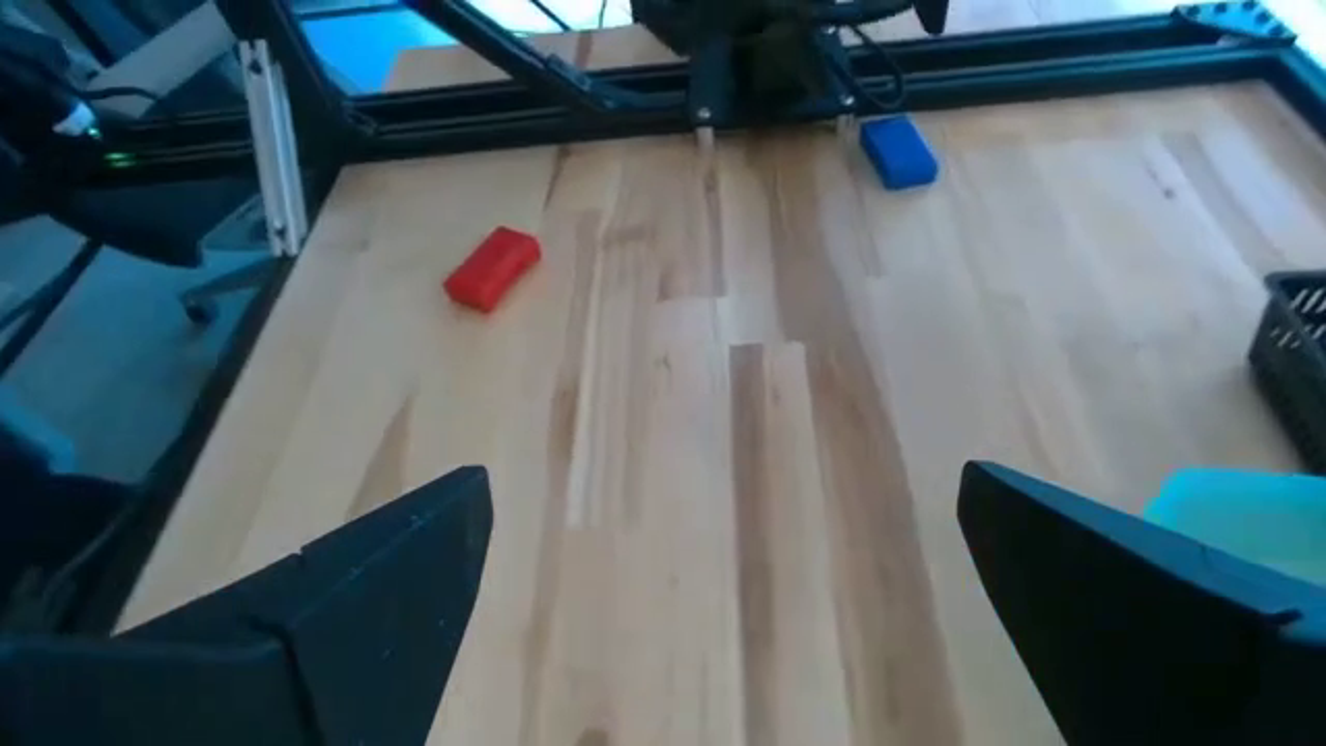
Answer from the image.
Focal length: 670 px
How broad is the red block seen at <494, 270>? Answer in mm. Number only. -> 36
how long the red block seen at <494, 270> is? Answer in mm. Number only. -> 67
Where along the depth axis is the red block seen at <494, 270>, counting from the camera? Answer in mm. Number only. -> 439
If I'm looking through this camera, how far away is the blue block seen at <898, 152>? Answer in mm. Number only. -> 468
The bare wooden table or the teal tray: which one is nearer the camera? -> teal tray
